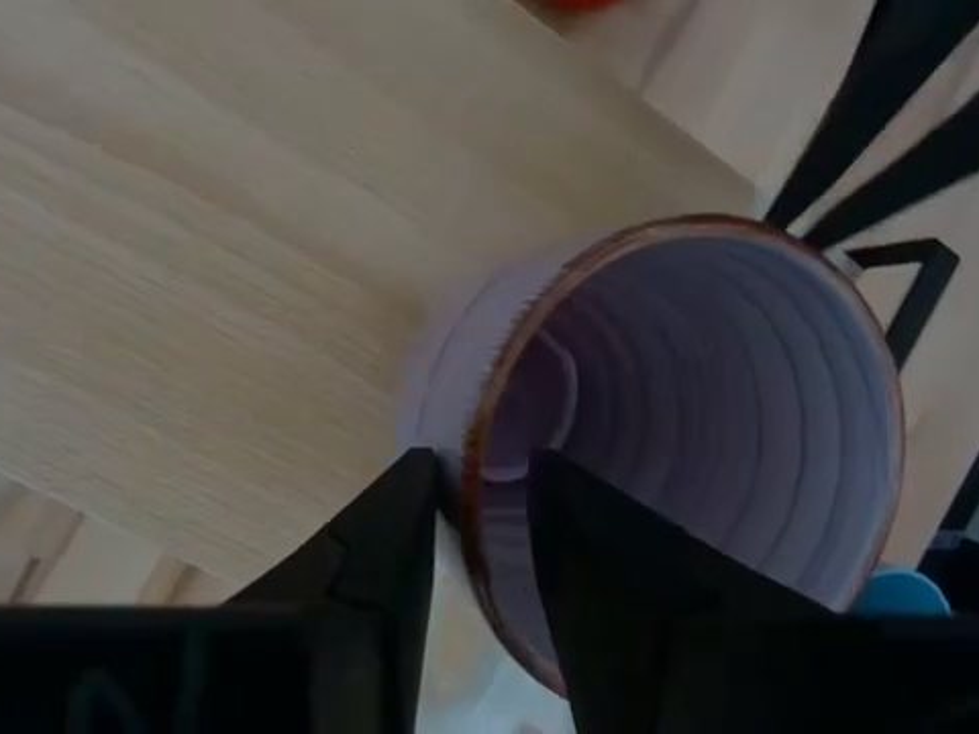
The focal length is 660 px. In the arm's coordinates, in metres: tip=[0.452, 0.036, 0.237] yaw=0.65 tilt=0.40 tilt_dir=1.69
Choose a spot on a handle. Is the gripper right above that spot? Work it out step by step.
Handle: pixel (924, 251)
Going straight down, the gripper lands at: (399, 434)
Gap right in the image ≈ 0.159 m
Gap up in the image ≈ 0.057 m
Image right, in the arm's axes = (cos(yaw), sin(yaw)) = (cos(0.65), sin(0.65)) = (0.796, 0.605)
Image up, in the arm's axes = (-sin(yaw), cos(yaw)) = (-0.605, 0.796)
Move = gap right × image right + gap up × image up = 0.159 × (0.796, 0.605) + 0.057 × (-0.605, 0.796) = (0.092, 0.142) m
Target = tip + move = (0.452, 0.036) + (0.092, 0.142) = (0.544, 0.178) m
Length of the move = √(0.092² + 0.142²) = 0.169 m
Lined up (within 0.02 m)? 0.169 ≥ 0.02, so no
